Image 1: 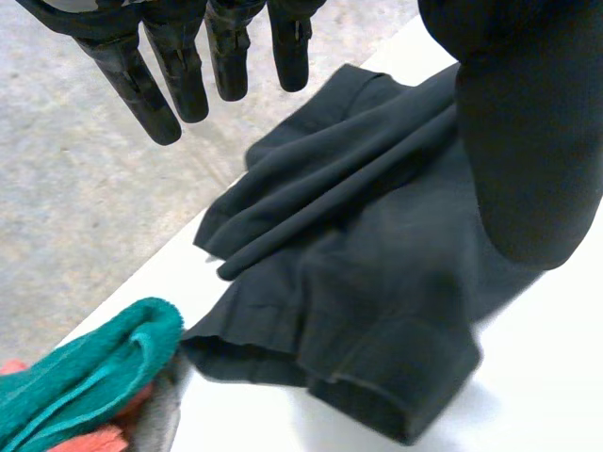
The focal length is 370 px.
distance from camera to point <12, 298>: 537 mm
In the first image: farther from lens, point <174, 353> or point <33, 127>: point <33, 127>
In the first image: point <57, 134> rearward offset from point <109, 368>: 273 mm
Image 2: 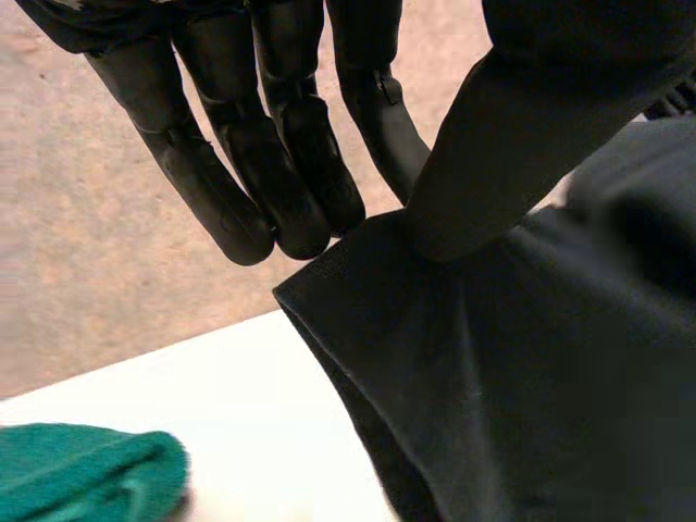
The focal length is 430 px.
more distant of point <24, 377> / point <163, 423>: point <24, 377>
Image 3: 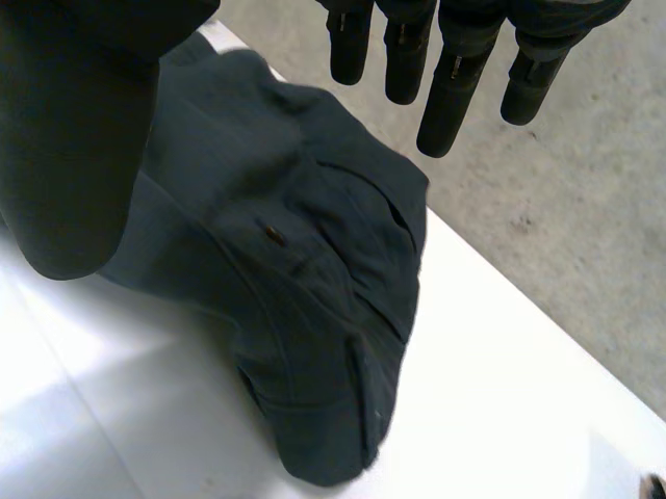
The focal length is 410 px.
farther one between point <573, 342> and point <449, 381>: point <573, 342>
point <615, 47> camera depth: 478 mm
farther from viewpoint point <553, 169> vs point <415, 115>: point <415, 115>
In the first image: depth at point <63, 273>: 567 mm
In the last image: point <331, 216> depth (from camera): 299 mm
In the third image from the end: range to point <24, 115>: 511 mm
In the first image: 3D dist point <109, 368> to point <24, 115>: 438 mm
